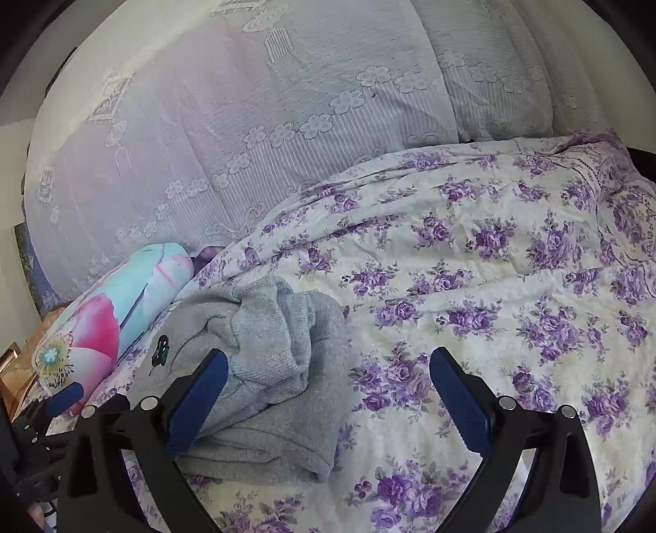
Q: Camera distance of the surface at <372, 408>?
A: The depth is 17.2 centimeters.
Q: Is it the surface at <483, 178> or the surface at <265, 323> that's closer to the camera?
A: Closer: the surface at <265, 323>
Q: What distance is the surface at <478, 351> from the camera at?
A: Around 17.6 centimeters.
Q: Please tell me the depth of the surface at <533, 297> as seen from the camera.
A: Somewhere near 19.2 centimeters.
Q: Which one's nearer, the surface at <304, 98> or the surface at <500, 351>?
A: Should be the surface at <500, 351>.
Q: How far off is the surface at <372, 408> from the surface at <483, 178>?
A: Roughly 30.4 centimeters in a straight line.
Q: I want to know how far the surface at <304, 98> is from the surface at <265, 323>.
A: They're about 35.2 centimeters apart.
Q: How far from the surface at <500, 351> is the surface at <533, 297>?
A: Roughly 8.1 centimeters in a straight line.
